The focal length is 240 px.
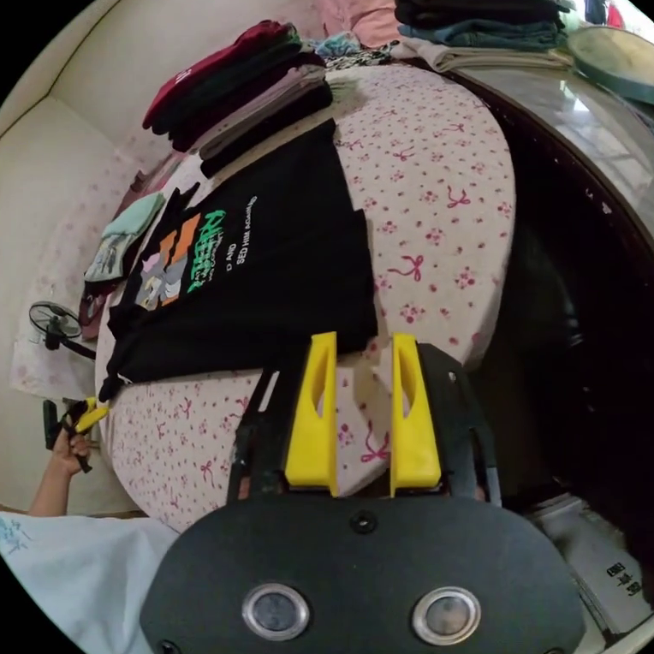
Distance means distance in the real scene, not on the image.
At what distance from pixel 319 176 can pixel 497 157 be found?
0.23 m

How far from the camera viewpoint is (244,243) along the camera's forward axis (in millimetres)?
325

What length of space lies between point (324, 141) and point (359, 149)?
0.08 meters

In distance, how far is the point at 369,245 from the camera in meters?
0.23

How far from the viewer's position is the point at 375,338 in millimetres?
196

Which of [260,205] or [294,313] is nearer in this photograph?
[294,313]

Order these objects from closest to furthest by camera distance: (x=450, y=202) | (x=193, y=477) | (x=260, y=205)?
(x=450, y=202), (x=193, y=477), (x=260, y=205)

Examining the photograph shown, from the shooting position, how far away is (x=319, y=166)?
310mm

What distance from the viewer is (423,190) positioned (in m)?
0.22

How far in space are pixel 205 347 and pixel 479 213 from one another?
35.2cm

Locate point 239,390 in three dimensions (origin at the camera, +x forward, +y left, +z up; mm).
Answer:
(247, 96, -68)

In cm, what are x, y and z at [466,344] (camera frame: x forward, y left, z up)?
(16.1, -10.5, -1.3)

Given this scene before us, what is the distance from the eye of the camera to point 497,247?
16.8cm

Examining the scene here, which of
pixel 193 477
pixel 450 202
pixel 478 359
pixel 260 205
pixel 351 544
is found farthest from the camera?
pixel 260 205

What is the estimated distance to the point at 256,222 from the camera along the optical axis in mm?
327

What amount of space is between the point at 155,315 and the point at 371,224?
0.41m

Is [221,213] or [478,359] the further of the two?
[221,213]

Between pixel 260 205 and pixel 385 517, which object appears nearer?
pixel 385 517

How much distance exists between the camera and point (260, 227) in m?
0.32

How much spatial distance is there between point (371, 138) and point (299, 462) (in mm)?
401

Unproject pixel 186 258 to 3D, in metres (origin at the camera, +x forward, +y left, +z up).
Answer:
(0.416, 0.274, 0.132)

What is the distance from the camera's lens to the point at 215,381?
0.27 metres

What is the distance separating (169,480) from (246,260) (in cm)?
34.2
